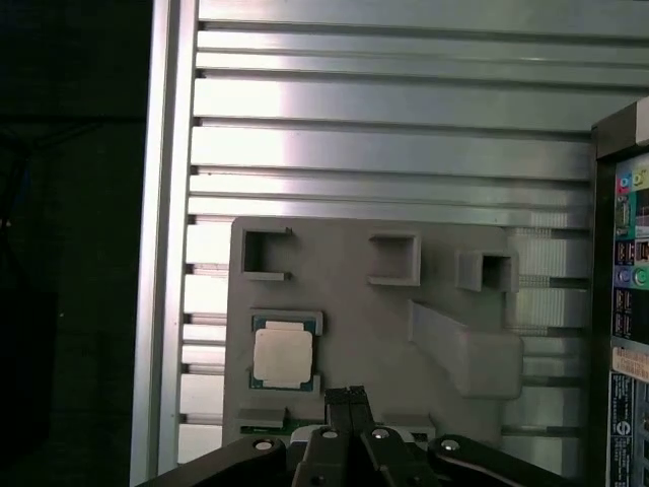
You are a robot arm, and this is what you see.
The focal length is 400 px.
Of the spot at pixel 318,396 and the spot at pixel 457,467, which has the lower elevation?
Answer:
The spot at pixel 318,396.
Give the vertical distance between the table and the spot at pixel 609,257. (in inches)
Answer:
~0.7 inches.
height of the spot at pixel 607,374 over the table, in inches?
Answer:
~0.7 inches.
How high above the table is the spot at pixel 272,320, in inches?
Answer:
~0.7 inches.
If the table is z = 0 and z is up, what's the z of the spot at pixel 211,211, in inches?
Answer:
~0.0 inches.
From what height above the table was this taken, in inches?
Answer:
~12.7 inches.
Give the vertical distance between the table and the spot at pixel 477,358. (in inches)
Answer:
~5.8 inches.
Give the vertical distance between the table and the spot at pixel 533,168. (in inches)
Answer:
~0.0 inches.
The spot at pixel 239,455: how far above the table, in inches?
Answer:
~8.7 inches.
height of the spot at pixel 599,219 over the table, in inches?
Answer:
~0.7 inches.
